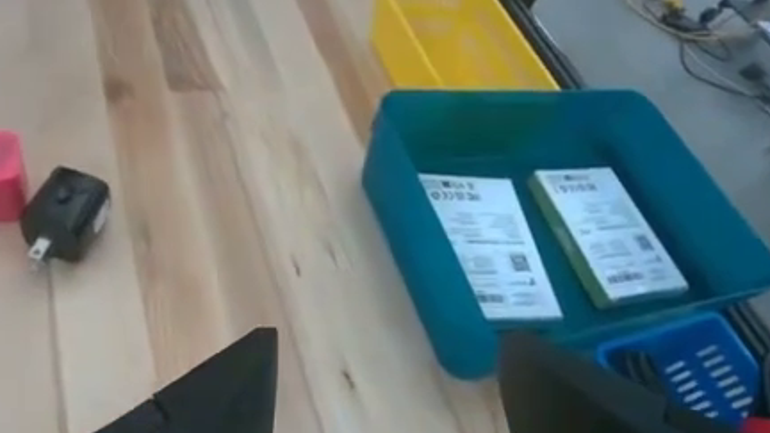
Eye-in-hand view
How far ahead along the tool axis is the black plug at (66,211) from the TCP?
(a) 9 centimetres
(b) 19 centimetres
-> b
Distance from the jaw tips to the teal bin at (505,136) along the approach axis?
(a) 151 centimetres
(b) 36 centimetres
(c) 74 centimetres
-> b
Could you work out how far sideways the hand must move to line up with the black plug at (66,211)?
(a) 15 centimetres to the right
(b) 15 centimetres to the left
-> b
Lateral offset direction of the teal bin relative to the TCP: left or right?
(a) left
(b) right
-> b
